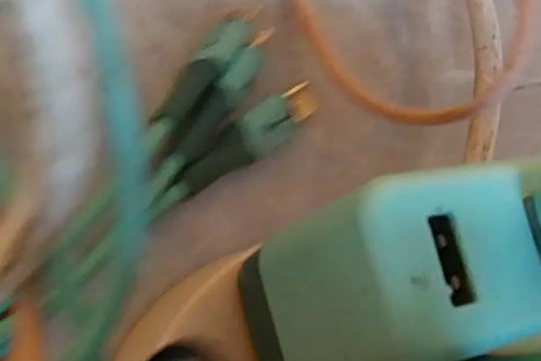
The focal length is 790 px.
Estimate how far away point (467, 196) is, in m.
0.104
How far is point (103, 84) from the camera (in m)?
0.149
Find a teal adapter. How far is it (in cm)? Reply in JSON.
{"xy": [418, 272], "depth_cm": 10.0}
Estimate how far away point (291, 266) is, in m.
0.111
